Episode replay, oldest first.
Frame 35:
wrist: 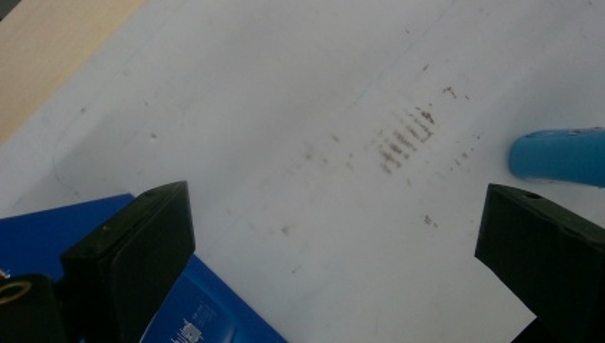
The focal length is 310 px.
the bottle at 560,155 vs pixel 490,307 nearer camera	the bottle at 560,155
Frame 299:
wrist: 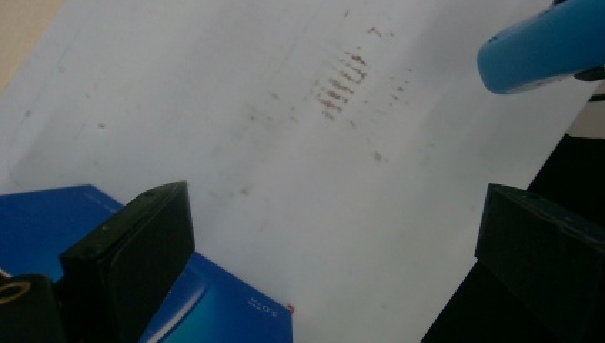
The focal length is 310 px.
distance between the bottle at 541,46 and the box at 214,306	29.7 centimetres
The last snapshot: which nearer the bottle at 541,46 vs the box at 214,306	the bottle
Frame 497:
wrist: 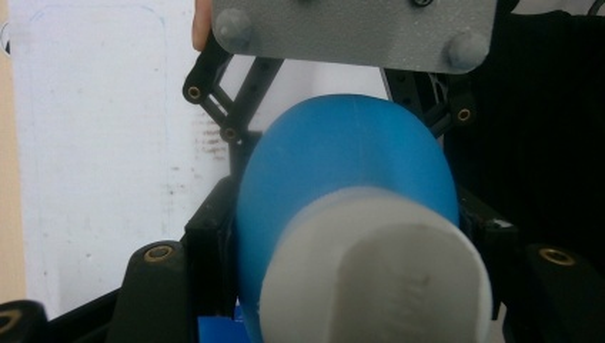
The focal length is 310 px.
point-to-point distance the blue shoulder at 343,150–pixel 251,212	2.7 centimetres
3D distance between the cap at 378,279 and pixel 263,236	3.1 centimetres
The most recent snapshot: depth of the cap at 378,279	5.2 centimetres
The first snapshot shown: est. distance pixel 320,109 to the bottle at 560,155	20.6 centimetres
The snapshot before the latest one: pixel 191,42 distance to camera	30.7 centimetres
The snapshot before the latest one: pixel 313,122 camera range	32.1 centimetres
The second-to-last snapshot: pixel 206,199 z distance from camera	31.7 centimetres
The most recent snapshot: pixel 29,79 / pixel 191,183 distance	25.0 centimetres
